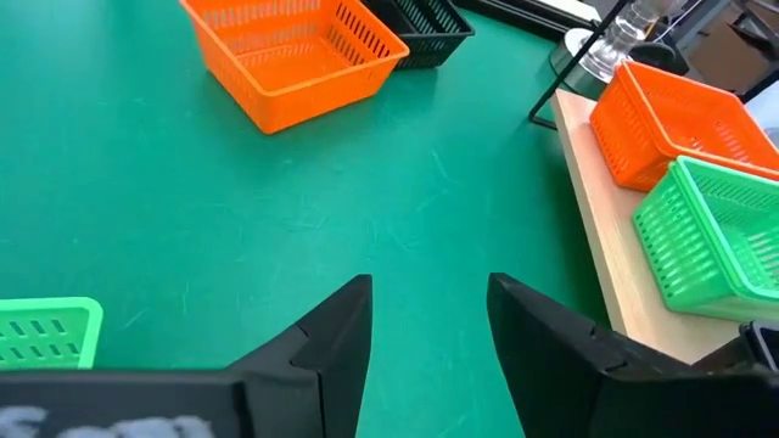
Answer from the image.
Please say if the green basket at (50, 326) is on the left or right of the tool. left
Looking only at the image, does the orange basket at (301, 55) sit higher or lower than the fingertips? higher
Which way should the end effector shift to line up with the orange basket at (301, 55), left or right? left
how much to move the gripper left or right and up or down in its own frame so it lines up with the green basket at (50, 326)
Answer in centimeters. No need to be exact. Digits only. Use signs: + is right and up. (-15, -4)
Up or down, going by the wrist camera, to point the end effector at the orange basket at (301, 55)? up
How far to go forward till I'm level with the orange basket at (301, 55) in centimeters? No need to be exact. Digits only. 31
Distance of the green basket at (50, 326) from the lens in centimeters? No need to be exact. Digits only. 17
